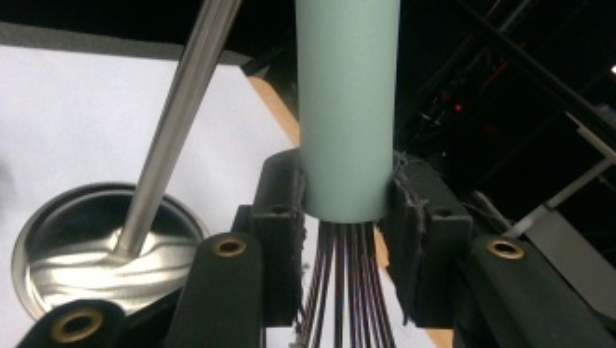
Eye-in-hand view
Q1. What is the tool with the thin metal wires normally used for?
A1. Whisking or beating food

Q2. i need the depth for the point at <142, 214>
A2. Somewhere near 0.278 m.

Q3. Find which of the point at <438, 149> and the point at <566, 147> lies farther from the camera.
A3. The point at <438, 149>, by depth.

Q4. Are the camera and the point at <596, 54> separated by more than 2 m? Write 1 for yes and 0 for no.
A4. 0

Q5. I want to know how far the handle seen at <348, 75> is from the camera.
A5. That's 0.084 m.

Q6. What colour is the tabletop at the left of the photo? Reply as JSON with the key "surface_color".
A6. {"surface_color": "white"}

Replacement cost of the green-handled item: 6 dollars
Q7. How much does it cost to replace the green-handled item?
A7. 6 dollars

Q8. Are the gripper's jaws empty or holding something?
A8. The jaws are holding something.

